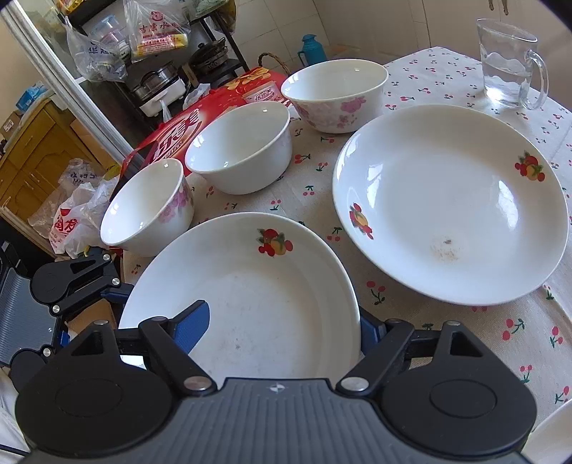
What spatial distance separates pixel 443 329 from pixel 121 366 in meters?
0.101

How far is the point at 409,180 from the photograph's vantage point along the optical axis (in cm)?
19.5

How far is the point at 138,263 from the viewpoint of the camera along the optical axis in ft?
0.871

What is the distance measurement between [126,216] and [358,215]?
242 millimetres

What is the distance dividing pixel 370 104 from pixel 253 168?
12.4 cm

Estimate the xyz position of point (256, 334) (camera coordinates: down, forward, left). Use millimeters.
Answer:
(55, 156, 13)

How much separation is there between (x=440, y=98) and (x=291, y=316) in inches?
11.59

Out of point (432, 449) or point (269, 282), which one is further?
point (269, 282)

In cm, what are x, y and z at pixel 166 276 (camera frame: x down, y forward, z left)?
(2.3, 17.9, 7.9)

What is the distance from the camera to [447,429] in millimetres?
36

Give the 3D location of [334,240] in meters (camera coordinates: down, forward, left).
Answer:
(-0.003, 0.194, -0.042)

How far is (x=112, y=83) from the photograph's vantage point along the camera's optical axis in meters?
1.026

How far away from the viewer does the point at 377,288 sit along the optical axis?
0.532 ft

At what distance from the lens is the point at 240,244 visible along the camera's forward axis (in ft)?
0.592

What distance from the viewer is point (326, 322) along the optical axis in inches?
5.27

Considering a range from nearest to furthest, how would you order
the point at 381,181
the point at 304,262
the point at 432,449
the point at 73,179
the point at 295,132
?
the point at 432,449 → the point at 304,262 → the point at 381,181 → the point at 295,132 → the point at 73,179

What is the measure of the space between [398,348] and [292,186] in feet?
0.631

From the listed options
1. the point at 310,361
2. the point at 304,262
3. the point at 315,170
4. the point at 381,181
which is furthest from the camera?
the point at 315,170

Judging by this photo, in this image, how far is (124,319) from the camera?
15.9 cm

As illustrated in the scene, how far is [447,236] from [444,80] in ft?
0.825

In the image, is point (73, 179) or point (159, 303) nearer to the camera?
point (159, 303)

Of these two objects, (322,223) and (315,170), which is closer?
(322,223)

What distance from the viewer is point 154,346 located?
0.234 ft
